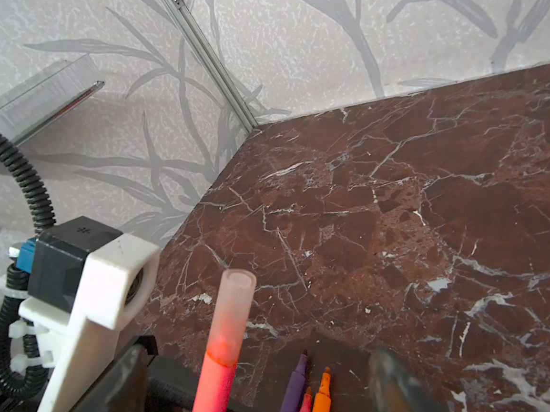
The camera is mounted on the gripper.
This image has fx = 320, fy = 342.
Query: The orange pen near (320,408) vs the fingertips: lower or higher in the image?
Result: The orange pen near (320,408) is lower in the image.
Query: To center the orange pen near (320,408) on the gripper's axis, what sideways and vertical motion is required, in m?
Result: Shift 0.066 meters right and 0.230 meters down.
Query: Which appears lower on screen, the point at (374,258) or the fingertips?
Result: The fingertips are lower in the image.
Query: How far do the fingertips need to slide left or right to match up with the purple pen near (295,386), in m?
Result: Estimate: 0.046 meters right.
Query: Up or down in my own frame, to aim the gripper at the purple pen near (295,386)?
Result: Shift down.
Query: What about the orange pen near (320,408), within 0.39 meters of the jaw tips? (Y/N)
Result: Y
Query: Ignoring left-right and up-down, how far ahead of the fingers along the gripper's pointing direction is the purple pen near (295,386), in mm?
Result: Roughly 143 millimeters ahead of the tips.
